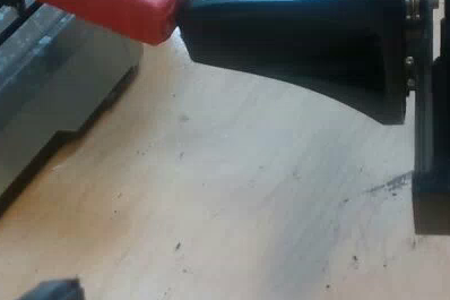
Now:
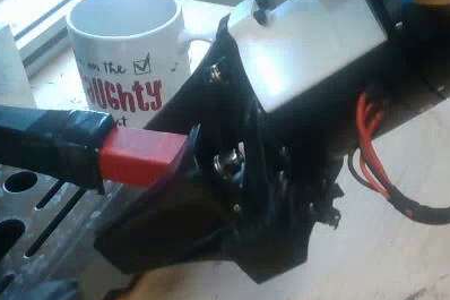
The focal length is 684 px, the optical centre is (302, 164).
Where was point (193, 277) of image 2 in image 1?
[157, 132]
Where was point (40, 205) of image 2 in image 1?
out of view
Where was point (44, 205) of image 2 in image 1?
out of view
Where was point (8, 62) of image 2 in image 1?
out of view
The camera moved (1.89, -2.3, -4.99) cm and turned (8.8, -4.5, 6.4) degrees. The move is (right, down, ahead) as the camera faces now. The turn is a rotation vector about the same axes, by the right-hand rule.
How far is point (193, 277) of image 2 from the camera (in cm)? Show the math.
Same point in image 1: (157, 132)
Lens distortion: small
Corrected for the turn = (157, 132) rotated by (-8.8, 4.5, -6.4) degrees = (215, 250)
Shift in y = 250 - 277 = -27 px
Pixels from centre = 250 - 164 = 86 px
Depth = (focal length * move down - pixels from centre * move ahead) / shift = (684 * (-2.3) - 86 * (-4.99)) / (-27) = (-1573.2 - (-429.14)) / (-27) = -1144.06 / (-27) = 42.4 cm
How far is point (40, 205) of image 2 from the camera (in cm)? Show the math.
Same point in image 1: out of view, so can't triangulate
Estimated depth ≈ 39.4 cm
